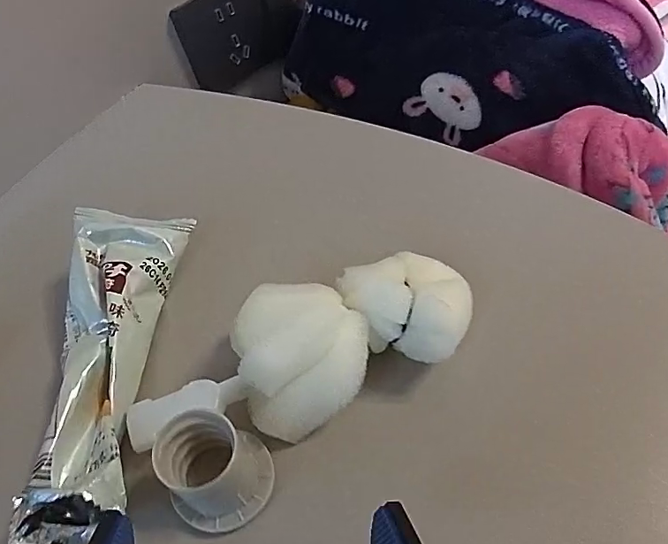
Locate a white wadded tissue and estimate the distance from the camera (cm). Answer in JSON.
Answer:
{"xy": [338, 337], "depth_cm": 15.1}

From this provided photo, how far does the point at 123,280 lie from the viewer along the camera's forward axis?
0.604 feet

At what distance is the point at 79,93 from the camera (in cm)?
32.1

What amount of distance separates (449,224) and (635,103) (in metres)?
0.201

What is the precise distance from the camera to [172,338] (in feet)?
0.624

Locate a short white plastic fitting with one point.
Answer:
(173,408)

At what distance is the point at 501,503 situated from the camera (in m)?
0.133

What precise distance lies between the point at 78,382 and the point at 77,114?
0.235 metres

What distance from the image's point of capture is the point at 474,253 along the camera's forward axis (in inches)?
7.65

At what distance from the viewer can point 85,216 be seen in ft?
0.662

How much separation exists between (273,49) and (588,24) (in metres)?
0.252

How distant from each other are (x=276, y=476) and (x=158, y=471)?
0.037 metres

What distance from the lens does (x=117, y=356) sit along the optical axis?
0.169m

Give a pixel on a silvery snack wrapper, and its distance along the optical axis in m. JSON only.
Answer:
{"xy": [102, 390], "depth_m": 0.162}

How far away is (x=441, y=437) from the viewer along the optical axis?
149mm

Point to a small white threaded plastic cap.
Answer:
(213, 470)

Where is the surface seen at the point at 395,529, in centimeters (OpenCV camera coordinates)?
(1.3, 4.8, 9.5)

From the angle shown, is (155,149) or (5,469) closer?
(5,469)

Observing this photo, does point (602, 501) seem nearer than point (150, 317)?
Yes

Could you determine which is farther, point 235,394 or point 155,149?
point 155,149

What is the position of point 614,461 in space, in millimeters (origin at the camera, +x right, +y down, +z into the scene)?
(83, 49, 135)
